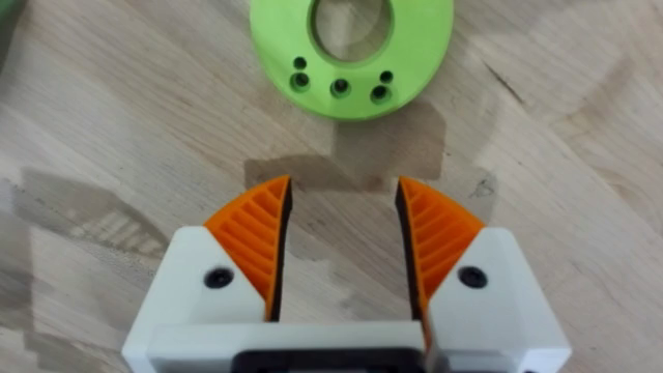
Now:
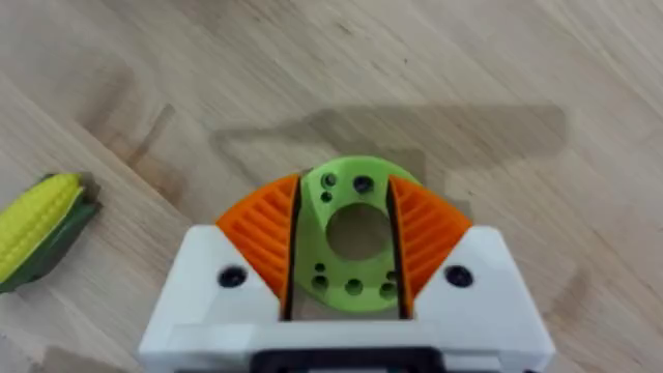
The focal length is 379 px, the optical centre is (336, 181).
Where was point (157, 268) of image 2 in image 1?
[116, 77]
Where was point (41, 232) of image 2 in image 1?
out of view
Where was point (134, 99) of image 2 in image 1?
out of view
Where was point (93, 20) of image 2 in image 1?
out of view
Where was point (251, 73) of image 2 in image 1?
out of view
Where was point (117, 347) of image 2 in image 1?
[95, 167]
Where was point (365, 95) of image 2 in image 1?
out of view
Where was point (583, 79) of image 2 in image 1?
out of view
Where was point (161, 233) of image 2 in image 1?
[109, 31]
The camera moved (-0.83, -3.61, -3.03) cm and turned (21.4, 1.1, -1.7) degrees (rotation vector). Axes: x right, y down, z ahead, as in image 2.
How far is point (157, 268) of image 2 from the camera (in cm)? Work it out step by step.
Same point in image 1: (116, 77)
Lens distortion: small
Without the rotation = (116, 77) rotated by (-21.4, -1.1, 1.7) degrees = (115, 214)
Shift in y = 214 - 268 = -54 px
Pixels from centre = 214 - 181 = 33 px
Depth = (focal length * move down - pixels from centre * move ahead) / shift = (379 * (-3.61) - 33 * (-3.03)) / (-54) = (-1368.19 - (-99.99)) / (-54) = -1268.2 / (-54) = 23.5 cm
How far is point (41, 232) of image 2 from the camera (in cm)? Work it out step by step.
Same point in image 1: out of view, so can't triangulate
Estimated depth: about 20.6 cm
